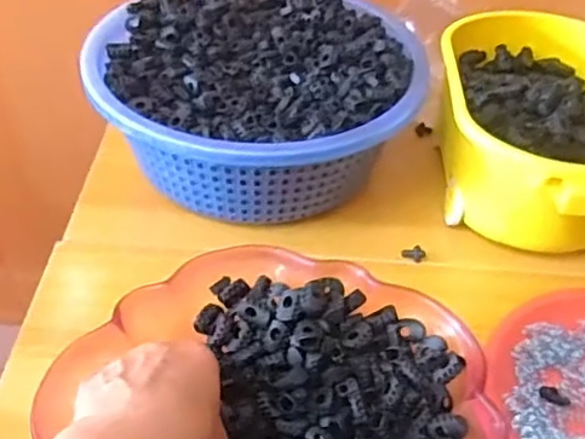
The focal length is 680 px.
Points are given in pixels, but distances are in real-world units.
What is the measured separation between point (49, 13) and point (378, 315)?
1.727 feet

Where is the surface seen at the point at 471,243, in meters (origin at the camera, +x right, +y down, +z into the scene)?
(0.151, 0.021, 0.580)

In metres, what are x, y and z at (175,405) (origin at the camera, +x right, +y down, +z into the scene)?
(-0.056, 0.088, 0.317)

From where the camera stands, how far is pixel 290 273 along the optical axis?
0.457 meters

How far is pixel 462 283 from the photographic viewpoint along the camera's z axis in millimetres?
539

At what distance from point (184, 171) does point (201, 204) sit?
35 mm

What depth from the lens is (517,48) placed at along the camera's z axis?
2.186ft

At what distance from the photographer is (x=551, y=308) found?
19.43 inches

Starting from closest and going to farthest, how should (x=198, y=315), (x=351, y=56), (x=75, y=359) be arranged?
1. (x=75, y=359)
2. (x=198, y=315)
3. (x=351, y=56)

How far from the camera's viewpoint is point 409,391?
41.3 centimetres

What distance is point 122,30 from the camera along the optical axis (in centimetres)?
60.3

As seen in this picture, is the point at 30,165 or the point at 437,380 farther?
the point at 30,165

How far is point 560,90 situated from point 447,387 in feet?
0.893

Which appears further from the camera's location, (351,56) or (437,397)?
(351,56)

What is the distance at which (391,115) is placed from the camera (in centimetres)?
52.0

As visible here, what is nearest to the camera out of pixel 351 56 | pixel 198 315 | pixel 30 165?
pixel 198 315

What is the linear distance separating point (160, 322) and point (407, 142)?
34.6cm

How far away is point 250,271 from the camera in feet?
1.525

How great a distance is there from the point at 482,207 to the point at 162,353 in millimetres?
292

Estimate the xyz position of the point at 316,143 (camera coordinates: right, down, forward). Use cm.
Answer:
(1.7, -5.4, 49.4)

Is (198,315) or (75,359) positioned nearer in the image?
(75,359)

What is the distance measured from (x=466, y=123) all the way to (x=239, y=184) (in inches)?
6.88

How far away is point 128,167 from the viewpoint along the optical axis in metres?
0.597
